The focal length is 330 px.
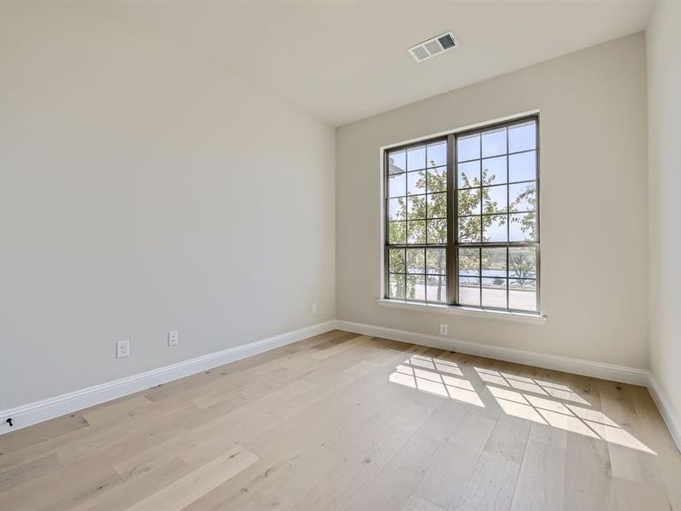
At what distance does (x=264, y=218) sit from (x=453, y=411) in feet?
7.96

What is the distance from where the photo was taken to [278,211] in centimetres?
361

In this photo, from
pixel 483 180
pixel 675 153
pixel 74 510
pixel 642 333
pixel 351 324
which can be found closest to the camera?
pixel 74 510

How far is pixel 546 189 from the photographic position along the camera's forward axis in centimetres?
302

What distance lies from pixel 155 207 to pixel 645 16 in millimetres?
3889

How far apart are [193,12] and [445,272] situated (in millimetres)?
3213

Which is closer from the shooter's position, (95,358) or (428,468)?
(428,468)

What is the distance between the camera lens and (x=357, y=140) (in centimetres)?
428

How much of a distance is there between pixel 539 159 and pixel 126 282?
364cm

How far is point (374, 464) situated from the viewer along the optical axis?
1647 millimetres

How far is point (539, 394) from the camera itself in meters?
2.49

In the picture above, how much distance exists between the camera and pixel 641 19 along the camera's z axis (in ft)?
8.25

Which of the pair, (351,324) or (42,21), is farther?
(351,324)

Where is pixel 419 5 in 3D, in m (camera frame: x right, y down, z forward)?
(0.54, -1.73, 2.32)

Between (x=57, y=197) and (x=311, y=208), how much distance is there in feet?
8.27

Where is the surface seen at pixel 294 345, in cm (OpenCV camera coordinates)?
(-52, 100, 365)

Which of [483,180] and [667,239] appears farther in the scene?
[483,180]

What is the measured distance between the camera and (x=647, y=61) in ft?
8.55

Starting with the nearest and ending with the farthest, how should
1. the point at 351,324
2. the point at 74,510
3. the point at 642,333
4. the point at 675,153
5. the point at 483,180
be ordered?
the point at 74,510, the point at 675,153, the point at 642,333, the point at 483,180, the point at 351,324

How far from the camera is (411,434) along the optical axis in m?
1.93

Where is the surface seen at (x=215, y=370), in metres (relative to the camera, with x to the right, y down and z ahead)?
(-1.11, 1.02, 2.86)

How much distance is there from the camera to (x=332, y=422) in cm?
205

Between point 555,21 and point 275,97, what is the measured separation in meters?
2.52
